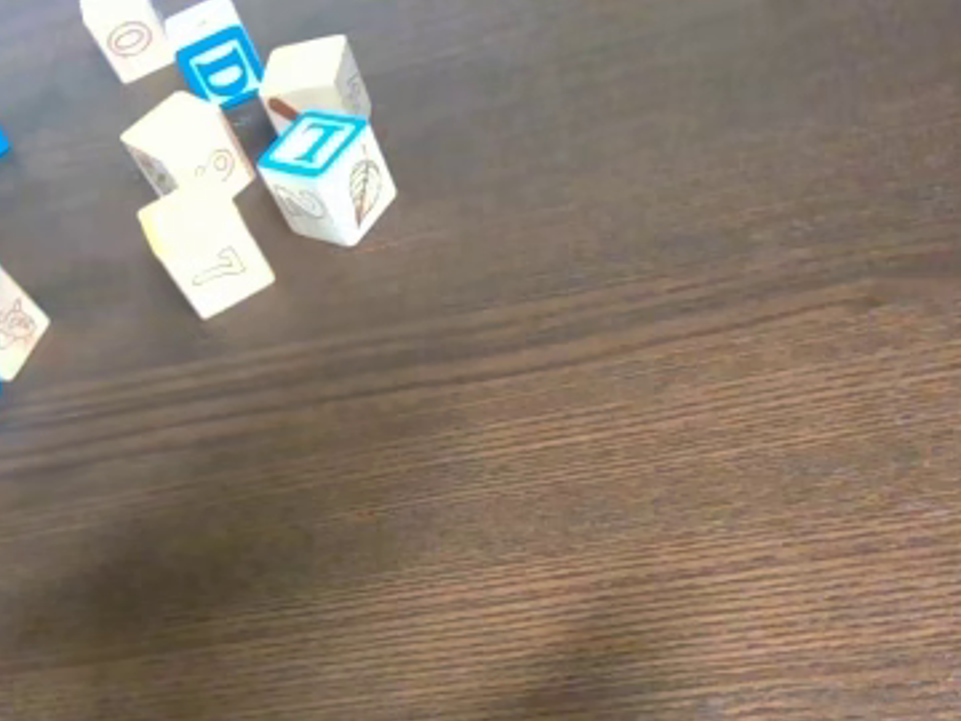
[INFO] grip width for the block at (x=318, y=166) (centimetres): 4
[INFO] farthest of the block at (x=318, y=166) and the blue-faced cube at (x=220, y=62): blue-faced cube
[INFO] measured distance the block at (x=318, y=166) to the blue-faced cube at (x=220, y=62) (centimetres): 12
